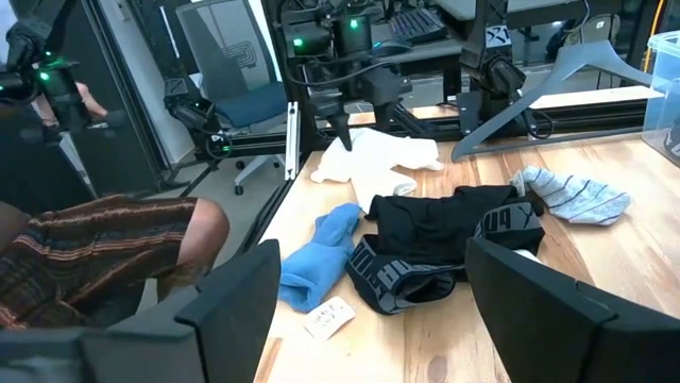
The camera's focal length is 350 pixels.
Of the surface at (411, 313) and the surface at (82, 52), the lower depth value goes to the surface at (411, 313).
Of the surface at (380, 323) and the surface at (255, 111), the lower depth value goes to the surface at (380, 323).
Of the surface at (167, 131) and the surface at (366, 278), the lower depth value goes to the surface at (366, 278).
The scene depth at the surface at (492, 335) is 9.1 centimeters.
